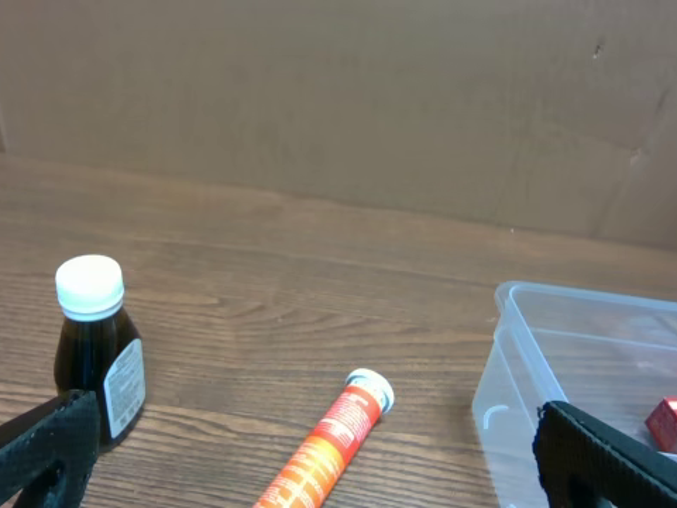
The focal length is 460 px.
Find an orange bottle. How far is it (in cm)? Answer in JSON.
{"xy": [301, 487], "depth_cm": 22.5}
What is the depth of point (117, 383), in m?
0.24
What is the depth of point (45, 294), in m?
0.37
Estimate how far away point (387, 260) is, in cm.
49.7
